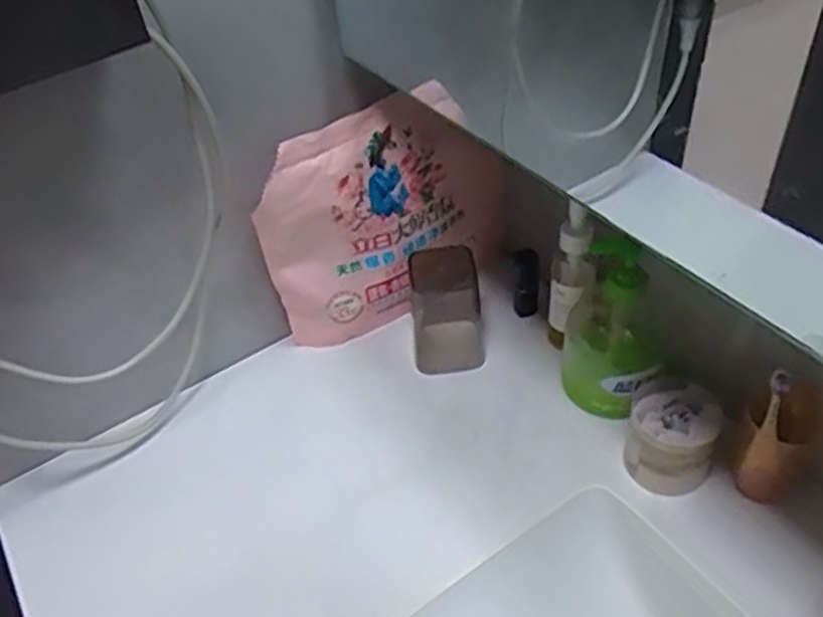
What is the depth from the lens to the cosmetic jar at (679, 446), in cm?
56.4
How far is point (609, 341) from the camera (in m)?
0.553
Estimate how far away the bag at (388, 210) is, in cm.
66.3
